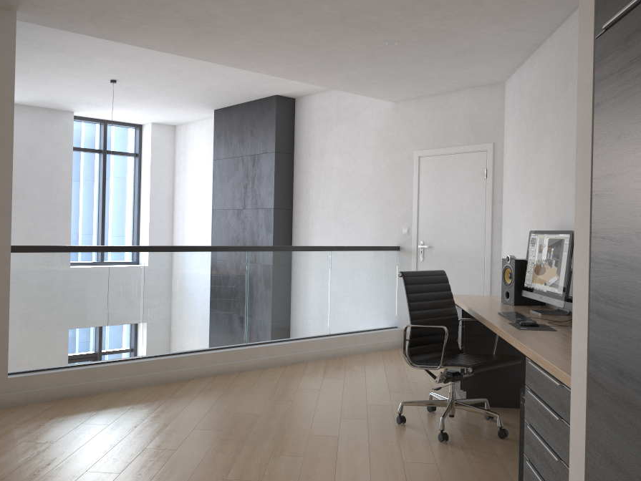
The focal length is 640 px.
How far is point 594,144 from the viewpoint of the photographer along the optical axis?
2.09m

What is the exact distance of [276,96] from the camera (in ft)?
26.9

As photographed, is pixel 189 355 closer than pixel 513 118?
Yes

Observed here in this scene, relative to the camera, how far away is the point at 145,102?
29.0 ft

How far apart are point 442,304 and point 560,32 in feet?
6.71

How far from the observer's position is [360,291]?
666cm

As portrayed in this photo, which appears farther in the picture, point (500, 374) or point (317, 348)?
point (317, 348)

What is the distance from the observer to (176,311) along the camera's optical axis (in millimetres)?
5230

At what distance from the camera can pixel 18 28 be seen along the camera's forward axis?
5586mm

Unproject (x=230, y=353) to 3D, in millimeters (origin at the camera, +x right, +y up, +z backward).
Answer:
(-780, -974, -5485)

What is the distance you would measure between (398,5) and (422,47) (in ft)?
3.16

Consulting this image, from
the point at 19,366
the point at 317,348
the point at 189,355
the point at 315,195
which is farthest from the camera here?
the point at 315,195

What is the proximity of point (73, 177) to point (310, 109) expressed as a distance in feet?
14.4

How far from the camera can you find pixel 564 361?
258cm

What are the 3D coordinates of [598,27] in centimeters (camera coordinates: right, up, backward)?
(90, 69, -207)

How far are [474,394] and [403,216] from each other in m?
2.70

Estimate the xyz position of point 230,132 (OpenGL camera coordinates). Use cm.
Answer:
(-128, 153, -897)

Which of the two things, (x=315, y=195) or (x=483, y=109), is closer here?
(x=483, y=109)

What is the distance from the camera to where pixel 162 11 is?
422 cm

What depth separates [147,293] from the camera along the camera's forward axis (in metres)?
5.05

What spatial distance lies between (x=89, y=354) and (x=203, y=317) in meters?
1.00

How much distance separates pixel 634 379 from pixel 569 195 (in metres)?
2.58

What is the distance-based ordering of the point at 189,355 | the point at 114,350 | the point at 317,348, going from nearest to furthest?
the point at 114,350 < the point at 189,355 < the point at 317,348
